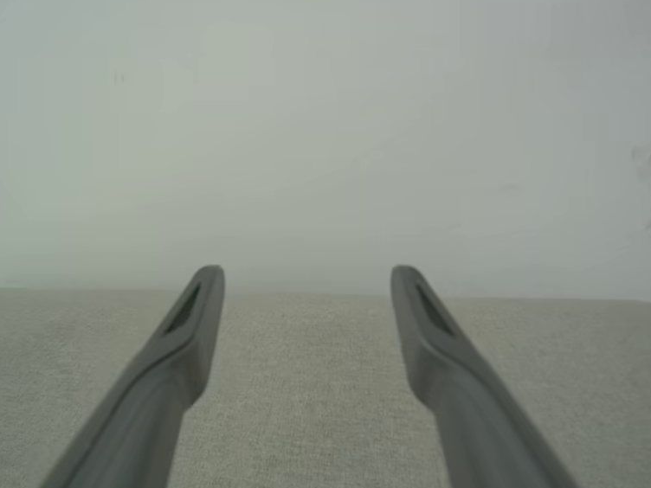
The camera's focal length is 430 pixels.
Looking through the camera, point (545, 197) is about 60.4 centimeters away.
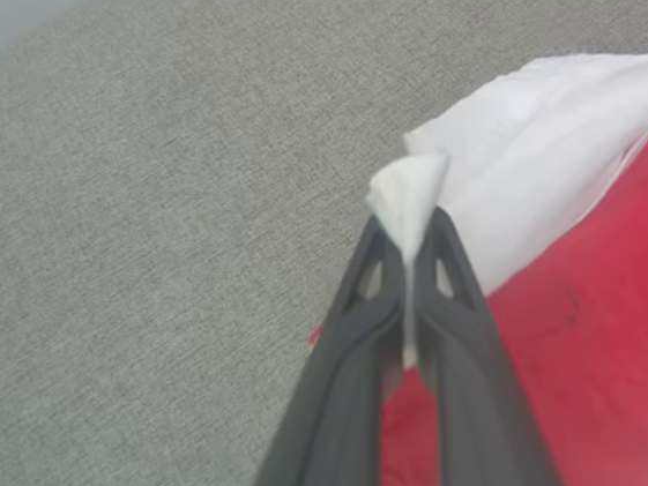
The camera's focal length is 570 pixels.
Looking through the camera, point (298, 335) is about 23.8 centimeters away.
